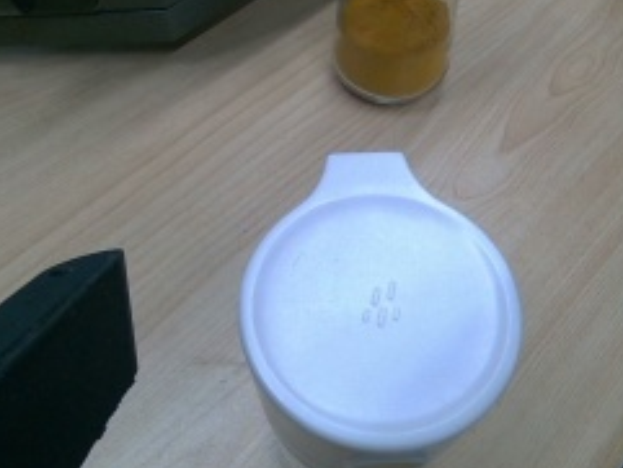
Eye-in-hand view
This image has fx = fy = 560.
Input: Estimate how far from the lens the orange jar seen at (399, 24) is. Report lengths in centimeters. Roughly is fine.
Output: about 31 centimeters
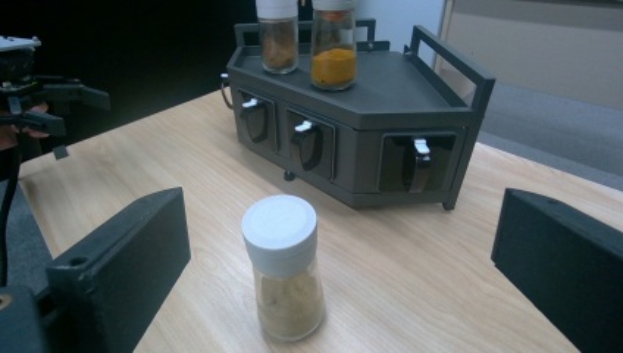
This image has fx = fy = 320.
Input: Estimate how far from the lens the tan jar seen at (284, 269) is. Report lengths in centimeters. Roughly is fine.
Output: about 25 centimeters
